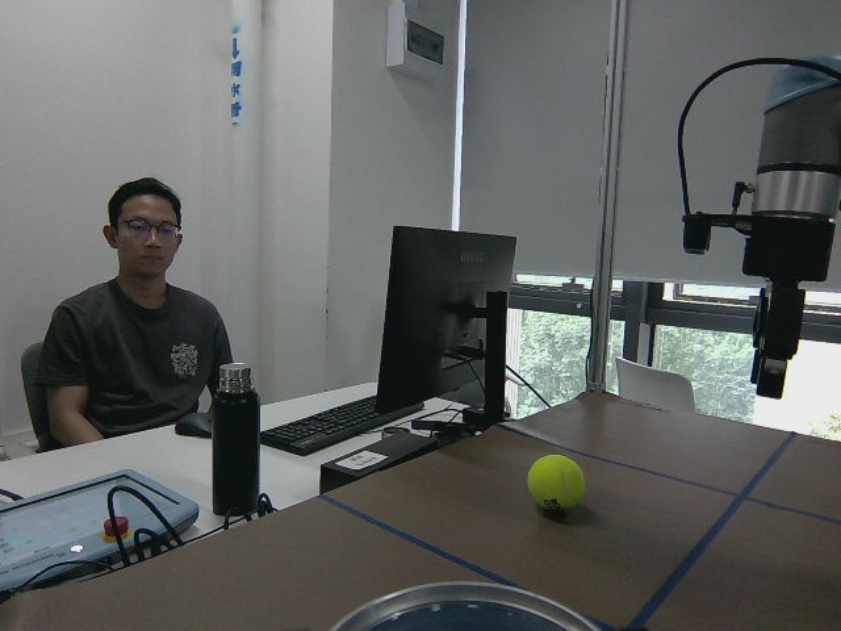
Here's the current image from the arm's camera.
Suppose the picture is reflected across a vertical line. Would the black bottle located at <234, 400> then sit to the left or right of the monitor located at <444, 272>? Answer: right
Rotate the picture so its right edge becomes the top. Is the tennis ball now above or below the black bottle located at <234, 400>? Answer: above
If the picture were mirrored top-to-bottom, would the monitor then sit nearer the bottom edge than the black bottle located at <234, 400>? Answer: yes
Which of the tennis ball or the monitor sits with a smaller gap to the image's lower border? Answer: the tennis ball
